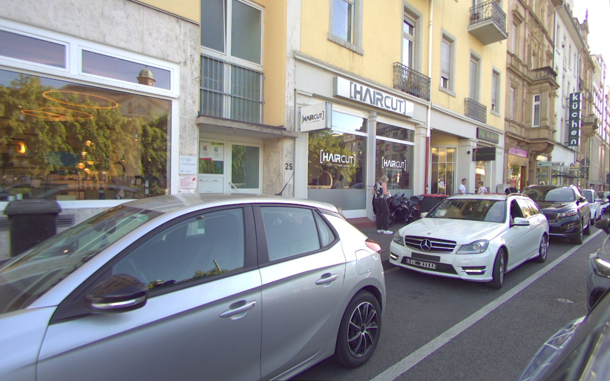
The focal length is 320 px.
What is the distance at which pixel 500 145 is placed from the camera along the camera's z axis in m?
17.6

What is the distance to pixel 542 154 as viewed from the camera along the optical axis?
76.4 ft

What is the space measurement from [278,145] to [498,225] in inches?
195

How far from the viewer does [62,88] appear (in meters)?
5.64

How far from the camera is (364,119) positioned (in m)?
10.3

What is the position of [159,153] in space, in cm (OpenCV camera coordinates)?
(-322, -73, 717)

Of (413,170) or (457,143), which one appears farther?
(457,143)

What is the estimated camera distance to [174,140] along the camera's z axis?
6.03 m

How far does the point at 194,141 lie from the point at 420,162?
8545mm

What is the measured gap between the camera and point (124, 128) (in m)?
9.68

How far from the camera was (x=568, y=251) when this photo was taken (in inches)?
300

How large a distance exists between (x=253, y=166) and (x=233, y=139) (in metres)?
1.19

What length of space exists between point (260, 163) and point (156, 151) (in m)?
2.45

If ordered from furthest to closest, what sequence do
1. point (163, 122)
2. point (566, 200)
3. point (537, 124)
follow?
point (537, 124) > point (566, 200) > point (163, 122)

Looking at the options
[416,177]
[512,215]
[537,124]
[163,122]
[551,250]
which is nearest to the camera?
[512,215]

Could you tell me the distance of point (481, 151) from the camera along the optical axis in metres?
15.1

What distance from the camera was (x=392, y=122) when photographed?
1092 centimetres

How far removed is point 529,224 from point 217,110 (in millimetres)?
6874

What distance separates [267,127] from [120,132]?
5.81 metres

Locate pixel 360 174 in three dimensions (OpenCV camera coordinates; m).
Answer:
(1.93, -0.37, 10.19)

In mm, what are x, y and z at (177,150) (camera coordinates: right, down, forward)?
(-2377, -679, 6055)

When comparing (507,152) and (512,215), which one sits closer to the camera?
(512,215)

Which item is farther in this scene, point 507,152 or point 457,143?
point 507,152
